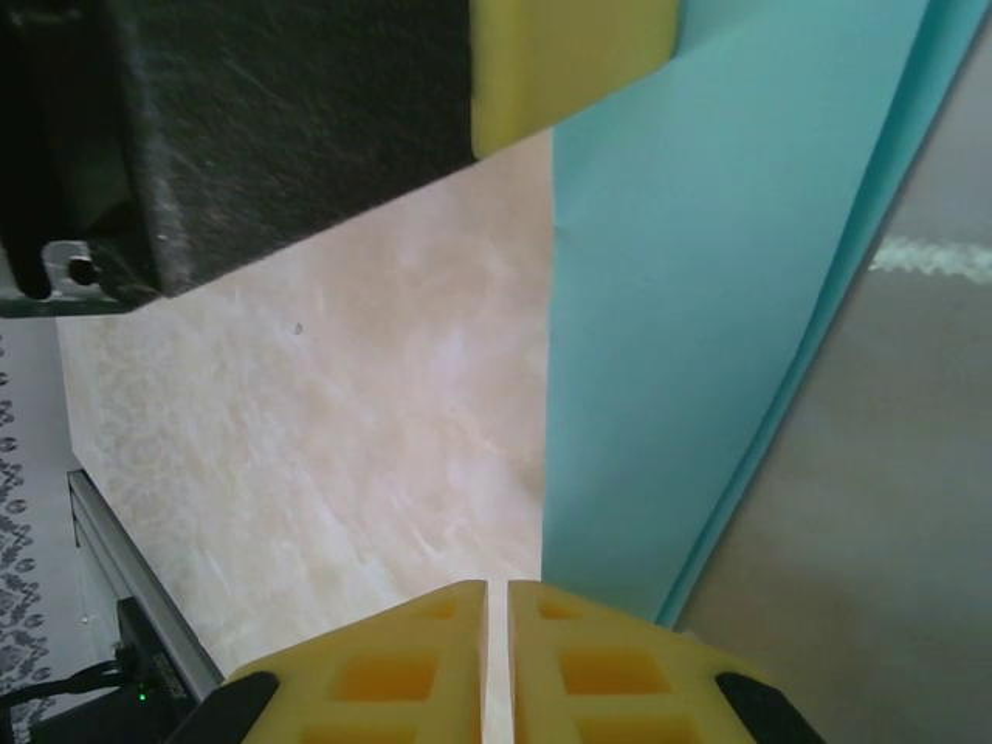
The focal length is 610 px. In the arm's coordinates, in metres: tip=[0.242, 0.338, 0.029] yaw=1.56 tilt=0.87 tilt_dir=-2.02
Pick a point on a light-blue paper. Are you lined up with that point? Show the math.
Light-blue paper: at (724, 192)
Where the gripper would land, going straight down: (580, 571)
Error right in the picture ~ 0.024 m
Error up in the picture ~ 0.060 m
Picture right, in the arm's axes = (cos(yaw), sin(yaw)) = (cos(1.56), sin(1.56)) = (0.011, 1.000)
Picture up, in the arm's axes = (-sin(yaw), cos(yaw)) = (-1.000, 0.011)
Move = error right * picture right + error up * picture up = 0.024 * (0.011, 1.000) + 0.060 * (-1.000, 0.011) = (-0.060, 0.025) m
New position = tip + move = (0.242, 0.338) + (-0.060, 0.025) = (0.182, 0.363) m
Length of the move = sqrt((-0.060)**2 + 0.025**2) = 0.065 m
Lined up (within 0.02 m)? 0.065 >= 0.02, so no
